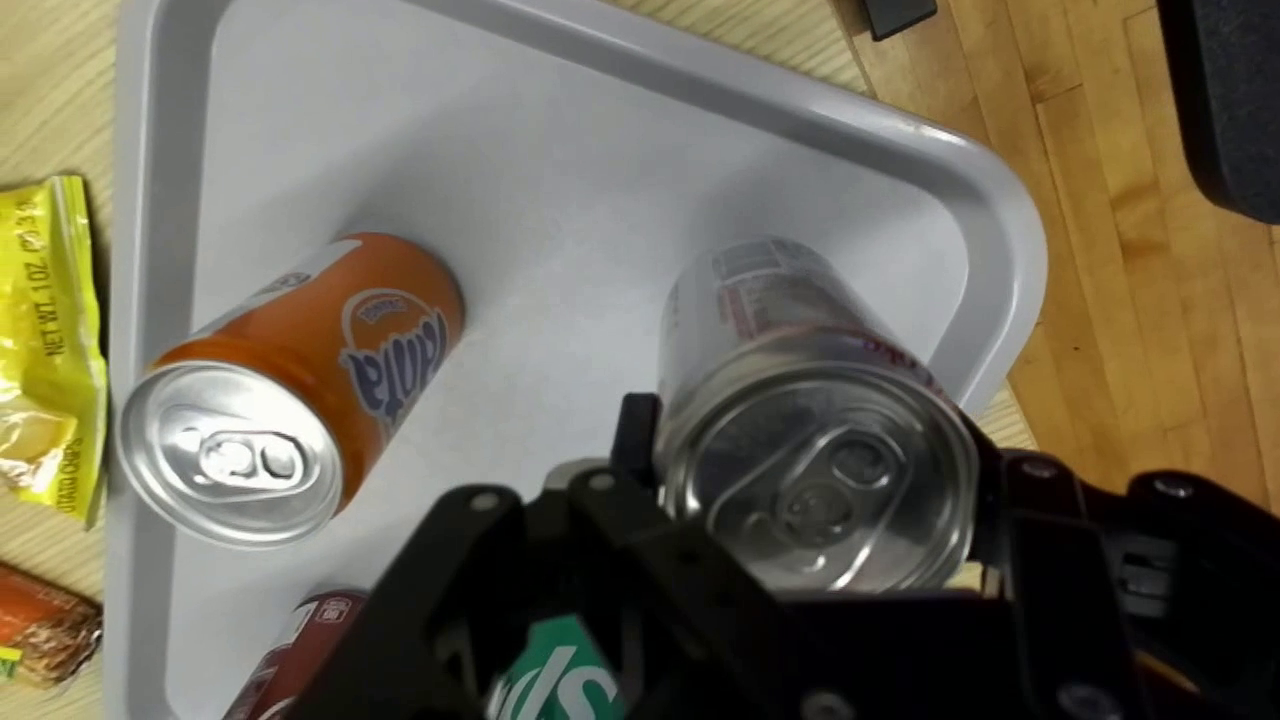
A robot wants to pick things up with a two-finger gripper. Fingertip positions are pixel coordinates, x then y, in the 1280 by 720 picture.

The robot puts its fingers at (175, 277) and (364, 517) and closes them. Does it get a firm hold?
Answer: Yes

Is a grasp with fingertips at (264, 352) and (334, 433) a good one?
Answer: No

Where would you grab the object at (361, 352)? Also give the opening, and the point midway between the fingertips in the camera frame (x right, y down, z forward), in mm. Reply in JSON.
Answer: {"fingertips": [[176, 298], [400, 489]], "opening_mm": 78, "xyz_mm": [-97, 13, 202]}

